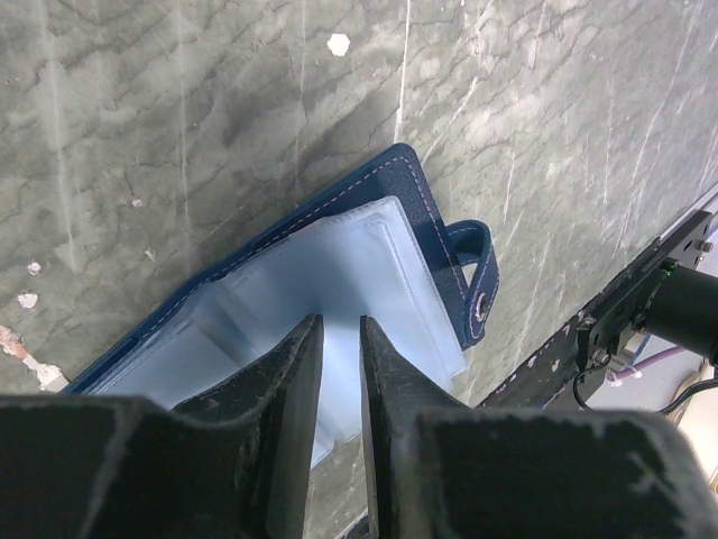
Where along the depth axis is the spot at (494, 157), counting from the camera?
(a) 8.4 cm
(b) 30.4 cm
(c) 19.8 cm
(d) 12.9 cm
c
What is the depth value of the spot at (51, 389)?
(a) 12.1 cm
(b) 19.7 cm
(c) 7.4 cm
a
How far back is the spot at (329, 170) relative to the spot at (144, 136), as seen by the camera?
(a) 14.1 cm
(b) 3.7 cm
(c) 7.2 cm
b
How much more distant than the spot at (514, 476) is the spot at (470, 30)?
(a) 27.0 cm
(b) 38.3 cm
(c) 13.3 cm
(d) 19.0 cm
c
